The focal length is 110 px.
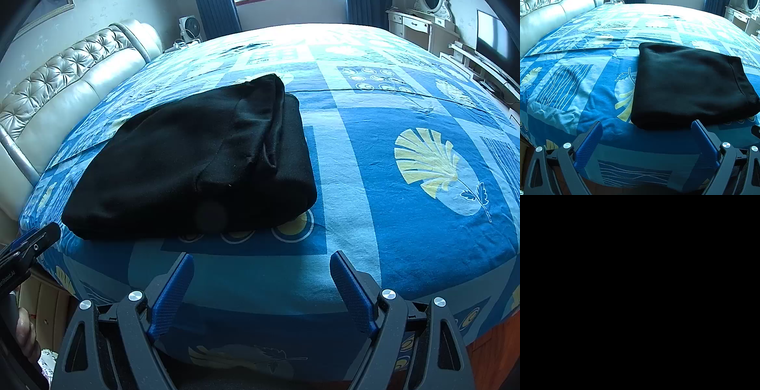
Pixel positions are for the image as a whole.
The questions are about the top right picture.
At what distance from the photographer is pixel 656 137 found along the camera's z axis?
175 mm

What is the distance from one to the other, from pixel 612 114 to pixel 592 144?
0.108 metres

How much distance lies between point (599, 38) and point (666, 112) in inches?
17.23

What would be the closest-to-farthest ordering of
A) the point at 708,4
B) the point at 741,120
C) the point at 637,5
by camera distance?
the point at 741,120 < the point at 637,5 < the point at 708,4

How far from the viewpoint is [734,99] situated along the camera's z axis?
15.8 cm

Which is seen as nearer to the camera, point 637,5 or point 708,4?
point 637,5

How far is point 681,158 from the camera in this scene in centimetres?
16.4

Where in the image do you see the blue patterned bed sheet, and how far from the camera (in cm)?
[572, 80], 26.5 cm

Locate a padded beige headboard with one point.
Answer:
(544, 12)

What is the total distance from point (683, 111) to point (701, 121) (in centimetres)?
3.7

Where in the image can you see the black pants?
(691,85)

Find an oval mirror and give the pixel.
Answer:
[747, 10]

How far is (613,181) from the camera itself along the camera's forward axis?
0.198m

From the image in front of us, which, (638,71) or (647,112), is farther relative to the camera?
(638,71)

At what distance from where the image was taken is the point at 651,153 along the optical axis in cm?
16.9

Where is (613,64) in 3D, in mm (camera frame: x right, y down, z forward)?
(-73, -88, 295)

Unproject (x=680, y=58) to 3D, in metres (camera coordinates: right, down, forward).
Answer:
(0.085, -0.081, 0.222)

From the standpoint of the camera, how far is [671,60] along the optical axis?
0.714 ft

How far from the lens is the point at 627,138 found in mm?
177

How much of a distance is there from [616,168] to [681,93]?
18.3cm

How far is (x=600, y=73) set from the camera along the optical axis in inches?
10.75
